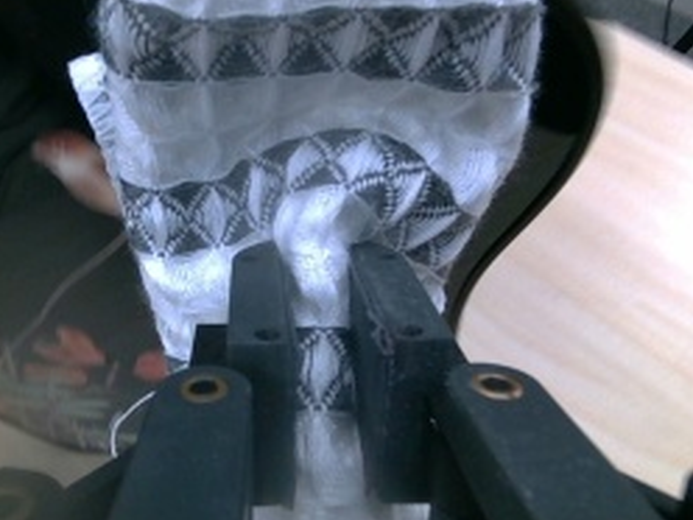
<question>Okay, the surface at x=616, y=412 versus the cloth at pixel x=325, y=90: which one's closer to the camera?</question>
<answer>the cloth at pixel x=325, y=90</answer>
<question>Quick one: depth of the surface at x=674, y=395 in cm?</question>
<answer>about 30.2 cm</answer>
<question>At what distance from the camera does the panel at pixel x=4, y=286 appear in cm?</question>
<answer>about 16.5 cm</answer>
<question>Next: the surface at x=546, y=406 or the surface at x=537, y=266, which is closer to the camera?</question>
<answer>the surface at x=546, y=406</answer>
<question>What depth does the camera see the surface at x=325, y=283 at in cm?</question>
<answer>about 9.8 cm</answer>
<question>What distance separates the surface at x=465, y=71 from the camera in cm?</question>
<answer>about 9.7 cm</answer>
